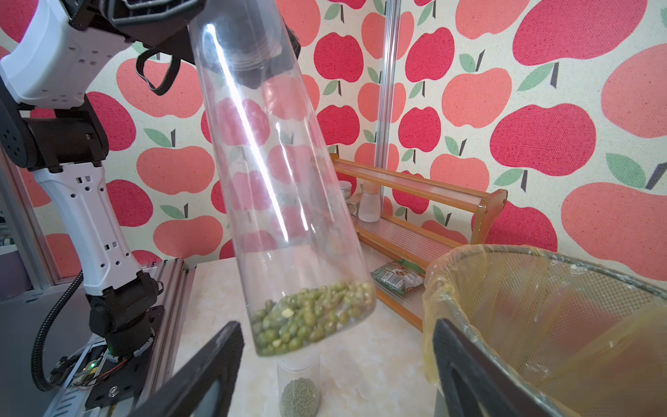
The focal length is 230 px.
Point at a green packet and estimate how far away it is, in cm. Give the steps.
Pixel: (394, 277)
Opposite edges: (378, 268), (414, 287)
Apparent size = √((414 - 378)² + (287 - 268)²) = 41 px
Physical size ≈ 11.0 cm
Distance from the camera = focal length · physical size / apparent size = 230 · 11.0 / 41 = 61.7 cm
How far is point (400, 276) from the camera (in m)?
0.628
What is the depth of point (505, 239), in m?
0.577
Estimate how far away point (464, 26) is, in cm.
62.9
